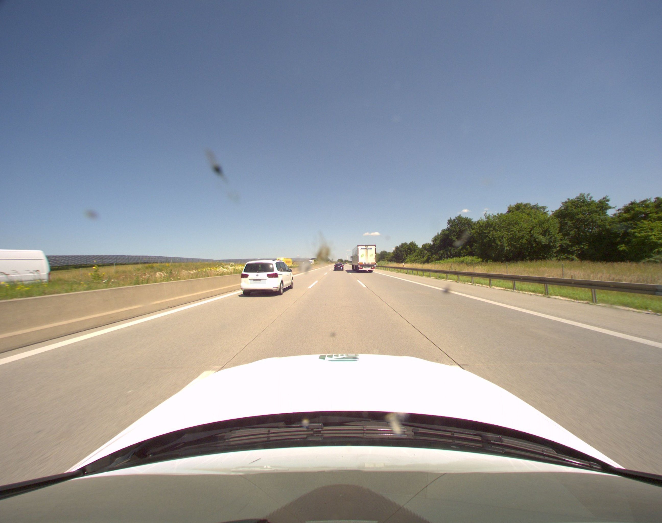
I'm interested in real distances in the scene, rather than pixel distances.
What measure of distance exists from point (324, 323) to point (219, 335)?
2.36 metres

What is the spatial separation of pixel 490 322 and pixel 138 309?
9.81 metres

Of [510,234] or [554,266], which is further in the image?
[510,234]

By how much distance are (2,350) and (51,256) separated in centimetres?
1140

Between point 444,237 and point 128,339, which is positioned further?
point 444,237

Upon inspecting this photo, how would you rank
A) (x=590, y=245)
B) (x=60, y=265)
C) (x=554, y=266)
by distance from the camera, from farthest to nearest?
(x=590, y=245) > (x=554, y=266) > (x=60, y=265)

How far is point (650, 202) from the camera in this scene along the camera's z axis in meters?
29.1

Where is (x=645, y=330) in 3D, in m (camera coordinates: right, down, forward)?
(6.40, 1.44, 5.13)

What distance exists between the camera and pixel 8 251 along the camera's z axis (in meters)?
10.7

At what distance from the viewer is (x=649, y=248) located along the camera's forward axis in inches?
1057

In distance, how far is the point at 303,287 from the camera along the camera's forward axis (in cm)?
1500

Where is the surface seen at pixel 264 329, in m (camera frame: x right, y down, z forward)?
(-1.62, 1.56, 5.62)

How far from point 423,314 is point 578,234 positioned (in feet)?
151

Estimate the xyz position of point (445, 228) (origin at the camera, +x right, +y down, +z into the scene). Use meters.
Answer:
(30.85, -8.76, 69.32)

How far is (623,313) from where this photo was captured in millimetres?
6823

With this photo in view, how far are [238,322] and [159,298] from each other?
414 centimetres

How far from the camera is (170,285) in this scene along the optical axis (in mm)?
9085

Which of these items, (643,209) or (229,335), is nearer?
(229,335)

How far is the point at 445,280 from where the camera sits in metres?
19.1

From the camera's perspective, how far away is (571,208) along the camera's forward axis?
33.1 metres

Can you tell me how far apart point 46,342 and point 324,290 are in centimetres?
1005

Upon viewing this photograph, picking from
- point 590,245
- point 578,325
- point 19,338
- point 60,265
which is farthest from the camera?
point 590,245

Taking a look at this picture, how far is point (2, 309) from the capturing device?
4.52 metres
